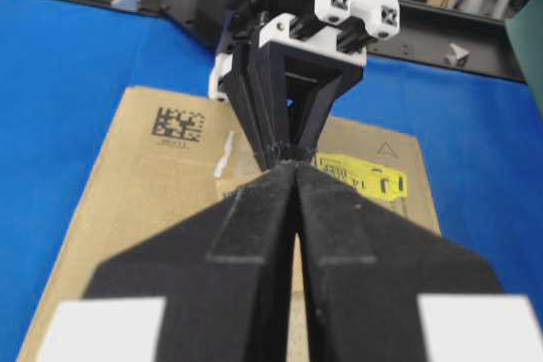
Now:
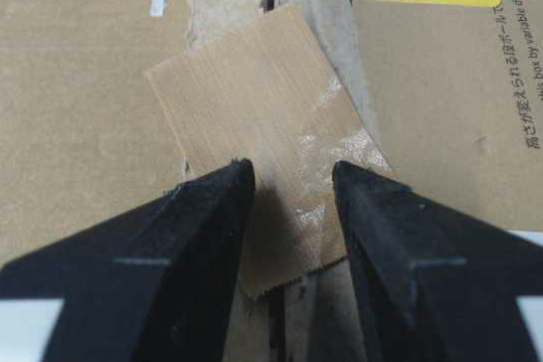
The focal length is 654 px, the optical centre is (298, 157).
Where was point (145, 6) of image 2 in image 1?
[211, 171]
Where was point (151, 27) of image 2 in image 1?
[214, 181]
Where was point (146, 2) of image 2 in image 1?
[212, 169]
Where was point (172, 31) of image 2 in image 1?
[224, 185]
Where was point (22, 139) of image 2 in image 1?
[146, 220]
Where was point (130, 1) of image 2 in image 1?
[203, 168]
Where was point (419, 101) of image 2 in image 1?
hidden
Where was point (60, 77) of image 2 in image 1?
[166, 196]
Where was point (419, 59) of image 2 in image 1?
hidden
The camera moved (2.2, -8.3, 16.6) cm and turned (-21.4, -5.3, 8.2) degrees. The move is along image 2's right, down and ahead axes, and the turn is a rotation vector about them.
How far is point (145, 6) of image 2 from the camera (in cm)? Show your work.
Match in image 1: (211, 171)
Lens distortion: small
Corrected for the turn = (211, 171) rotated by (21.4, 5.3, -8.2) degrees = (254, -73)
Parallax in x = 254 - 145 = 109 px
Pixels from centre = 254 - 298 = -44 px
Depth = (focal length × move right - pixels from centre × move ahead) / parallax = (654 × 2.2 - (-44) × 16.6) / 109 = (1438.8 - (-730.4)) / 109 = 2169.2 / 109 = 19.9 cm
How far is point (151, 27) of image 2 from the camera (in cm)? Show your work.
Match in image 1: (214, 181)
Lens distortion: small
Corrected for the turn = (214, 181) rotated by (21.4, 5.3, -8.2) degrees = (259, -62)
Parallax in x = 259 - 151 = 108 px
Pixels from centre = 259 - 298 = -39 px
Depth = (focal length × move right - pixels from centre × move ahead) / parallax = (654 × 2.2 - (-39) × 16.6) / 108 = (1438.8 - (-647.4)) / 108 = 2086.2 / 108 = 19.3 cm
